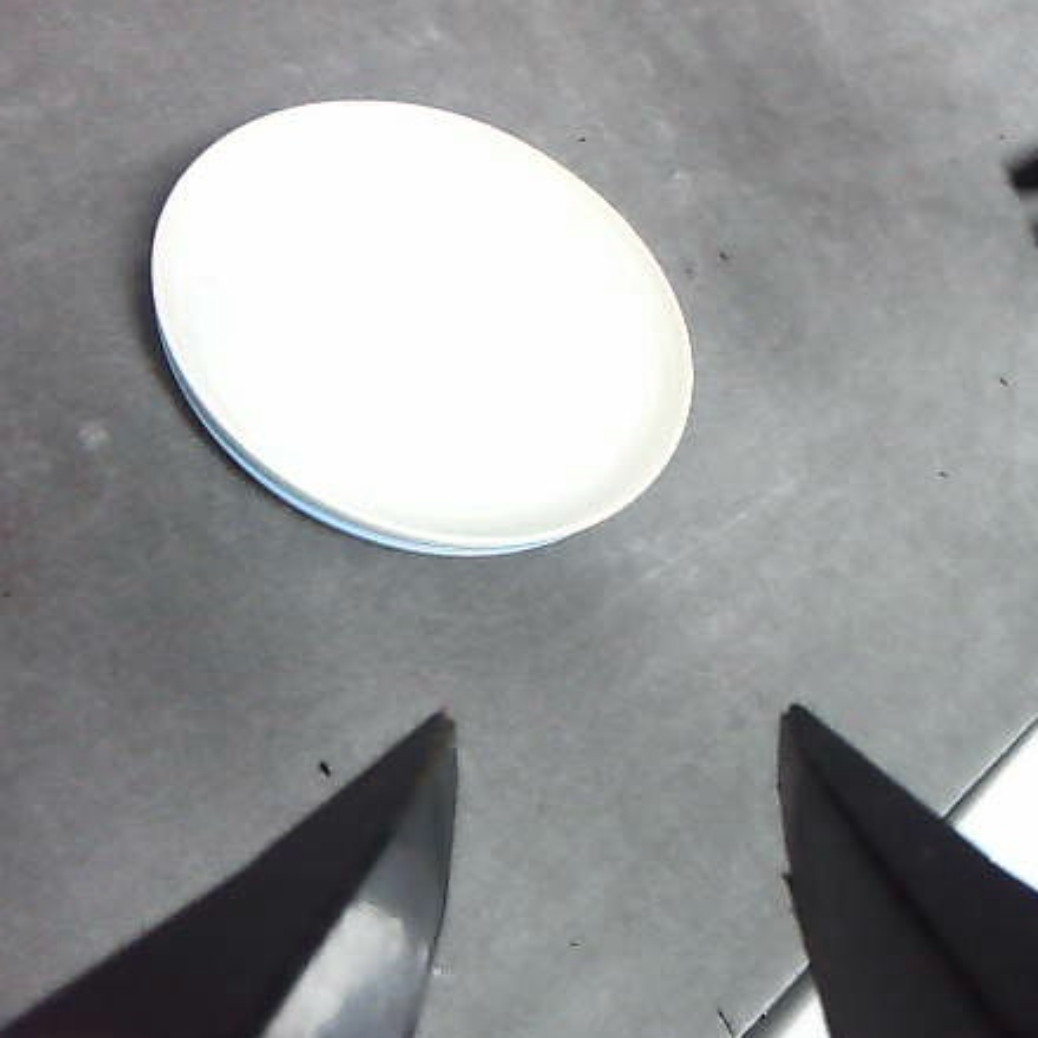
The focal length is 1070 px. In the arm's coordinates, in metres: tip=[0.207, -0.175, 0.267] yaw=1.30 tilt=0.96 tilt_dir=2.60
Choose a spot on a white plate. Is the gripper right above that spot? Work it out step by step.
White plate: at (423, 331)
Spot straight below the gripper: (339, 992)
Offset right in the image ≈ -0.001 m
Offset up in the image ≈ 0.235 m
Image right, in the arm's axes = (cos(yaw), sin(yaw)) = (cos(1.30), sin(1.30)) = (0.267, 0.964)
Image up, in the arm's axes = (-sin(yaw), cos(yaw)) = (-0.964, 0.267)
Move = offset right * image right + offset up * image up = -0.001 * (0.267, 0.964) + 0.235 * (-0.964, 0.267) = (-0.227, 0.062) m
Goal = tip + move = (0.207, -0.175) + (-0.227, 0.062) = (-0.020, -0.113) m
Length of the move = sqrt((-0.227)^2 + 0.062^2) = 0.235 m
Lined up (within 0.02 m)? 0.235 >= 0.02, so no
